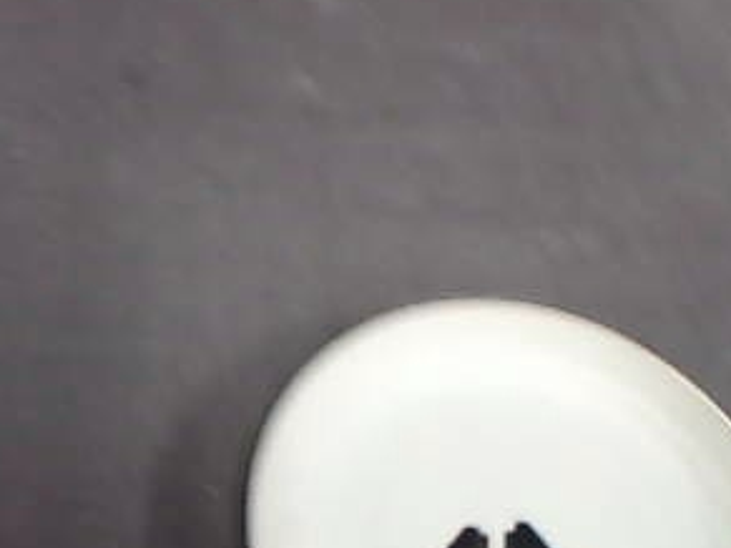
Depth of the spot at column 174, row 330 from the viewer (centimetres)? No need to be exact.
Roughly 43 centimetres.
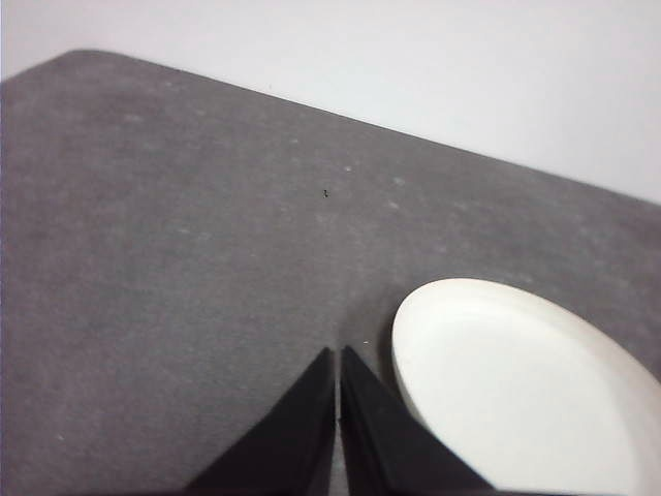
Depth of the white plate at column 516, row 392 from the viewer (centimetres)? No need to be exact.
Roughly 31 centimetres.
